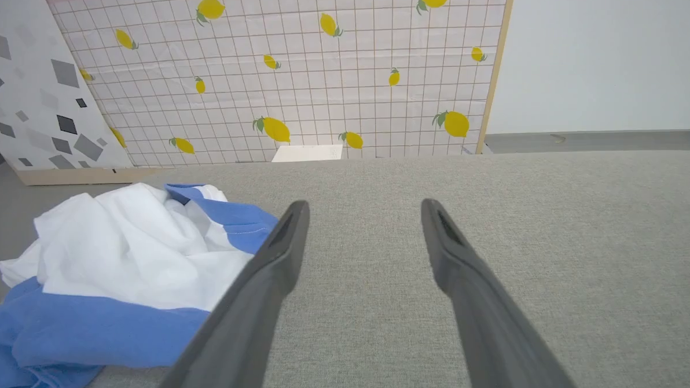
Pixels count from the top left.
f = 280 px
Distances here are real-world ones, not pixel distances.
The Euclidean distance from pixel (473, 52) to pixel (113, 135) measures 124.0 cm.
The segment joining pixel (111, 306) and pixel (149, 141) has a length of 104.1 cm.
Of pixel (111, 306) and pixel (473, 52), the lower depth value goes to pixel (111, 306).
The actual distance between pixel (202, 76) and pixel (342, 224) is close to 81.0 cm.
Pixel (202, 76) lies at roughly 87.7 cm from the camera.
